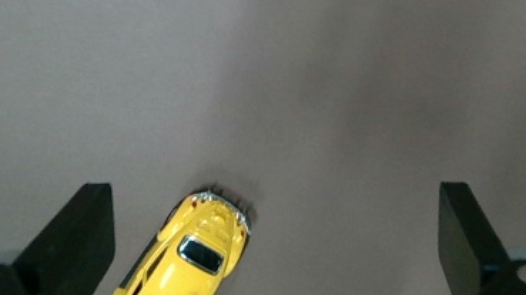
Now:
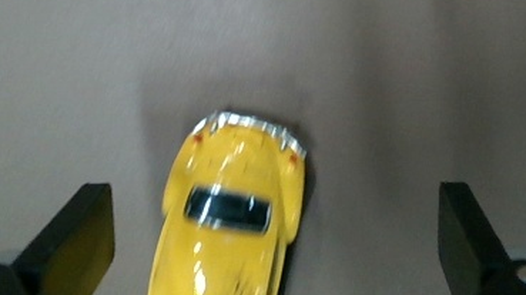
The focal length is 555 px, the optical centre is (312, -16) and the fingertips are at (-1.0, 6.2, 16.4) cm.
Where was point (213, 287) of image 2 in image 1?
out of view
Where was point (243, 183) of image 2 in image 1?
[210, 239]
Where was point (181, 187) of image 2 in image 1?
[174, 229]
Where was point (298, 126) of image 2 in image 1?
[251, 205]
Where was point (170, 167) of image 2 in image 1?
[170, 213]
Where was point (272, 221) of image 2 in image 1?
[221, 269]
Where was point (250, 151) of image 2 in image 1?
[220, 221]
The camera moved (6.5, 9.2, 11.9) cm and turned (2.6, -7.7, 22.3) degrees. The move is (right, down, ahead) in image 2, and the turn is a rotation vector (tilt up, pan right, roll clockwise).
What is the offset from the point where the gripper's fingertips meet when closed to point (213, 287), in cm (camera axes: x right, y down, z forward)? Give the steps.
In image 1: out of view, so can't triangulate
Depth ≈ 16.2 cm
Right of the camera = (x - centre x) · depth / focal length = (213 - 312) · 16.2 / 555 = -2.9 cm
Down from the camera = (y - centre y) · depth / focal length = (287 - (-16)) · 16.2 / 555 = 8.8 cm
From the fingertips = (right, down, depth) - fingertips = (-2.9, 8.8, 16.2) - (-1.0, 6.2, 16.4) = (-1.9, 2.6, -0.2) cm
Between the fingers? no
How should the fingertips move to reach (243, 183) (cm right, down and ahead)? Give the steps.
In image 1: (210, 239)
Lens distortion: small
Without the rotation = (210, 239) rotated by (-2.6, 7.7, -22.3) degrees = (393, 274)
Shift in x = 393 - 243 = 150 px
Pixels from centre = 393 - 312 = 81 px
Depth = (focal length · move right - pixels from centre · move ahead) / shift = (555 · 6.5 - 81 · 11.9) / 150 = (3607.5 - 963.9) / 150 = 2643.6 / 150 = 17.6 cm
Right of the camera = (x - centre x) · depth / focal length = (243 - 312) · 17.6 / 555 = -2.2 cm
Down from the camera = (y - centre y) · depth / focal length = (183 - (-16)) · 17.6 / 555 = 6.3 cm
From the fingertips = (right, down, depth) - fingertips = (-2.2, 6.3, 17.6) - (-1.0, 6.2, 16.4) = (-1.2, 0.1, 1.2) cm
Between the fingers? maybe
